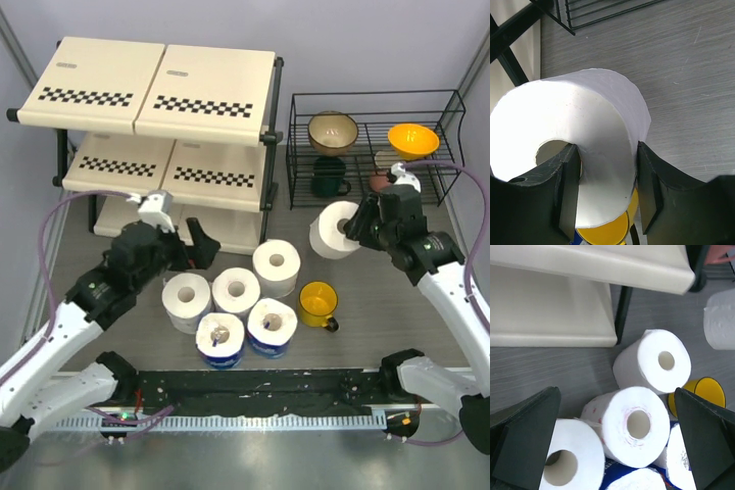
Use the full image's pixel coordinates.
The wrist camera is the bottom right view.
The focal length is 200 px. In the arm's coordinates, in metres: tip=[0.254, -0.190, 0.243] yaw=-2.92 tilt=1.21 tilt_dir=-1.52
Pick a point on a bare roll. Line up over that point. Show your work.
Bare roll: at (633, 424)
Spot straight below the gripper: (562, 413)
Gap right in the image ≈ 0.078 m
Gap up in the image ≈ -0.019 m
Image right, in the arm's axes = (cos(yaw), sin(yaw)) = (cos(-2.92), sin(-2.92)) = (-0.976, -0.220)
Image up, in the arm's axes = (-sin(yaw), cos(yaw)) = (0.220, -0.976)
Move = gap right · image right + gap up · image up = 0.078 · (-0.976, -0.220) + (-0.019) · (0.220, -0.976) = (-0.080, 0.001) m
Target = tip + move = (0.254, -0.190) + (-0.080, 0.001) = (0.174, -0.189) m
Distance to move = √((-0.080)² + 0.001²) = 0.080 m
Lined up to begin with (within 0.02 m)? 0.080 ≥ 0.02, so no
